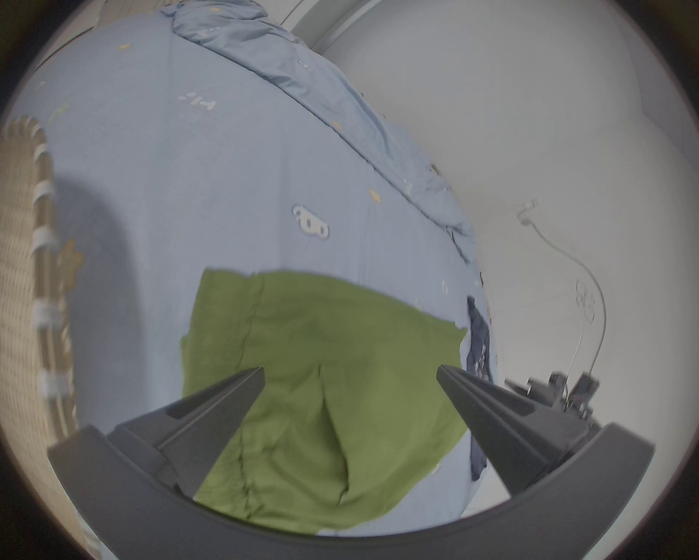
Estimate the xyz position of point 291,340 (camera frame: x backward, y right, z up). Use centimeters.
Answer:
(-14.6, -4.7, -5.0)

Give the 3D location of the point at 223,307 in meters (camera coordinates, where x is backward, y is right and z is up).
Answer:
(-0.118, -0.089, -0.020)

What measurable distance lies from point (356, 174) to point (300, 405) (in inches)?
14.21

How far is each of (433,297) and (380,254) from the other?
186 mm

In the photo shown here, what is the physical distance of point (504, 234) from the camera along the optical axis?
0.987m

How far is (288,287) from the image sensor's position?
6.30 inches

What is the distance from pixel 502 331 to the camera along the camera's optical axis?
822mm

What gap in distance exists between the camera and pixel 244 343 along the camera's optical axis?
4.72 inches

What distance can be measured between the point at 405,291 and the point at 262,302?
0.778ft

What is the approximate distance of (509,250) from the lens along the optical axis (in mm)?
935

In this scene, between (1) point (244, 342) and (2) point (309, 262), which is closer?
(1) point (244, 342)

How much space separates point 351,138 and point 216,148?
30.8 cm

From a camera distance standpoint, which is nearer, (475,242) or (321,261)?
(321,261)

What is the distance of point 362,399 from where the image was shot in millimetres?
160

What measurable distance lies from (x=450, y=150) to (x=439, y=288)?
4.631 ft

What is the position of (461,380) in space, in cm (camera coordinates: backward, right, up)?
(-7.7, 5.5, -4.9)

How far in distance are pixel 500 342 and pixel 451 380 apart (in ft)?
3.562

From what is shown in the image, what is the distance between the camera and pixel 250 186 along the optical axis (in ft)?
0.549

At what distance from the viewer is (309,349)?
154mm

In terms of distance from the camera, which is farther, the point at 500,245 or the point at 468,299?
the point at 500,245

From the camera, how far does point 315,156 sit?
257 mm

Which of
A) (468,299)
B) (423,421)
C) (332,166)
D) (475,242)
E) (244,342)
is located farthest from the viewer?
(475,242)

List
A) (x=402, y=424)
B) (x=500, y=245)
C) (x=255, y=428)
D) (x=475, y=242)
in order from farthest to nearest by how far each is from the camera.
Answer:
(x=500, y=245) → (x=475, y=242) → (x=402, y=424) → (x=255, y=428)
